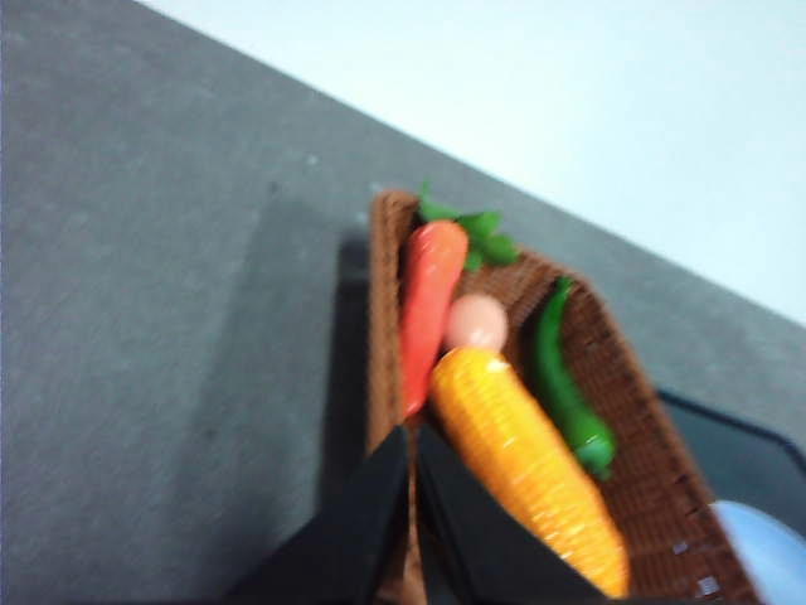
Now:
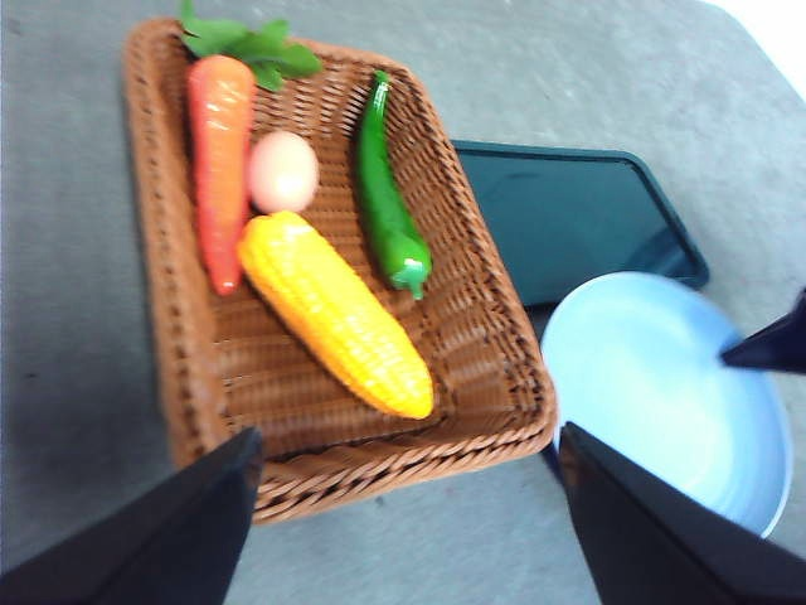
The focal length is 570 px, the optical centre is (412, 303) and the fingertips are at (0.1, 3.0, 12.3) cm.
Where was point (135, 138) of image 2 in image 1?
[374, 254]
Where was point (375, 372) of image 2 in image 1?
[568, 530]
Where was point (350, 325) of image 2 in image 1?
[544, 469]
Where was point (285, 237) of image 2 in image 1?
[486, 367]
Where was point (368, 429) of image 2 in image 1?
out of view
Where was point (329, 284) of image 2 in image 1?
[525, 421]
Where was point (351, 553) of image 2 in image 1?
out of view
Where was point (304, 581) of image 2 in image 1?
out of view
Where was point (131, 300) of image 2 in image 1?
[316, 399]
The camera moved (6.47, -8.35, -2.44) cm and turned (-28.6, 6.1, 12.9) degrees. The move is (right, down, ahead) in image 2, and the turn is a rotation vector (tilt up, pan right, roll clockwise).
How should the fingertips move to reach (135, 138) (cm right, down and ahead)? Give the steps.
Same point in image 1: (374, 254)
Lens distortion: small
Without the rotation = (374, 254) rotated by (28.6, -6.1, -12.9) degrees = (249, -54)
Parallax in y = -54 - 138 = -192 px
Pixels from centre = -54 - 303 = -357 px
Depth = (focal length * move down - pixels from centre * move ahead) / parallax = (570 * (-8.35) - (-357) * (-2.44)) / (-192) = (-4759.5 - 871.08) / (-192) = -5630.58 / (-192) = 29.3 cm
Right of the camera ≈ -14.1 cm
Down from the camera ≈ -8.4 cm
From the fingertips = (right, down, depth) - fingertips = (-14.1, -8.4, 29.3) - (0.1, 3.0, 12.3) = (-14.2, -11.4, 17.0) cm
Would the fingertips close on that exact spot? no
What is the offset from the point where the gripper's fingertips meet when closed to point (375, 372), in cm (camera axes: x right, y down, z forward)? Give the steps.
Same point in image 1: (568, 530)
Lens distortion: small
Without the rotation = (568, 530) rotated by (28.6, -6.1, -12.9) degrees = (509, 204)
Parallax in y = 204 - 372 = -168 px
Pixels from centre = 204 - 303 = -99 px
Depth = (focal length * move down - pixels from centre * move ahead) / parallax = (570 * (-8.35) - (-99) * (-2.44)) / (-168) = (-4759.5 - 241.56) / (-168) = -5001.06 / (-168) = 29.8 cm
Right of the camera = (x - centre x) * depth / focal length = (375 - 412) * 29.8 / 570 = -1.9 cm
Down from the camera = (y - centre y) * depth / focal length = (372 - 303) * 29.8 / 570 = 3.6 cm
From the fingertips = (right, down, depth) - fingertips = (-1.9, 3.6, 29.8) - (0.1, 3.0, 12.3) = (-2.0, 0.6, 17.5) cm
Would the fingertips close on that exact spot? no
